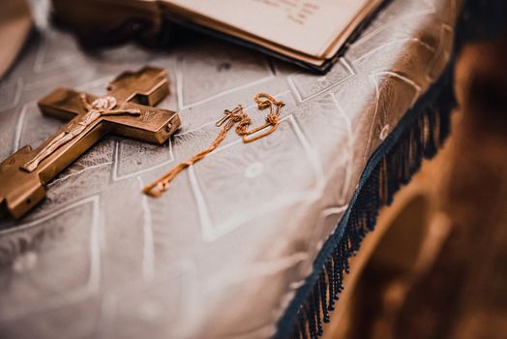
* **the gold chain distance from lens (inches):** 22
